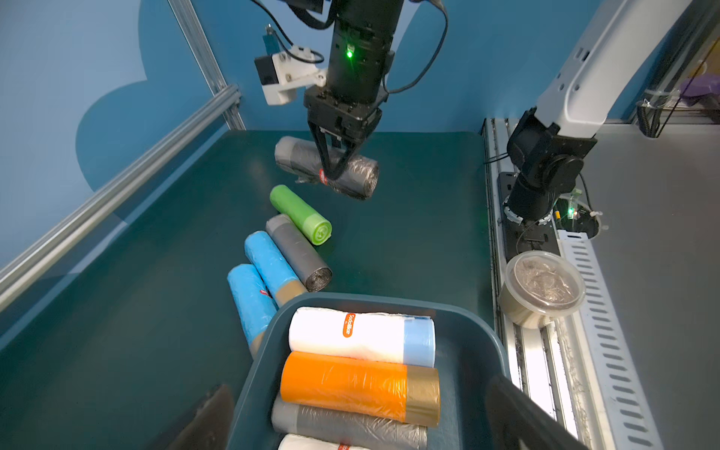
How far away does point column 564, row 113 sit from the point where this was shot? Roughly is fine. 29cm
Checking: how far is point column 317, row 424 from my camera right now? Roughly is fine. 24cm
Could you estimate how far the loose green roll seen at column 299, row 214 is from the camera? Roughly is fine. 43cm
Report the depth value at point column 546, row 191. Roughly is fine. 35cm
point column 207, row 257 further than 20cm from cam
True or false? true
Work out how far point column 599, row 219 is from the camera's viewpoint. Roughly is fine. 40cm
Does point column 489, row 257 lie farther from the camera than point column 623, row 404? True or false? true
